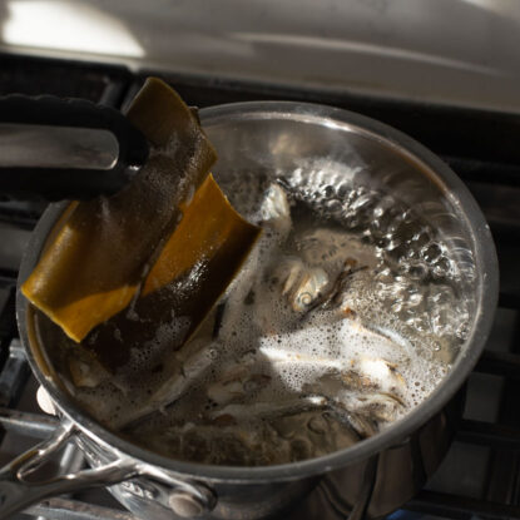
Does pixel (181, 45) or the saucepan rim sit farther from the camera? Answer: Pixel (181, 45)
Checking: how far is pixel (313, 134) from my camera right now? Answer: About 0.611 meters
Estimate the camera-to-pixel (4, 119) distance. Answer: About 0.493 meters
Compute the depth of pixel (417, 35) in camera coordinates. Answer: About 0.689 meters
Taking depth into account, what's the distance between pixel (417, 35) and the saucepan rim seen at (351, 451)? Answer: About 0.285 meters
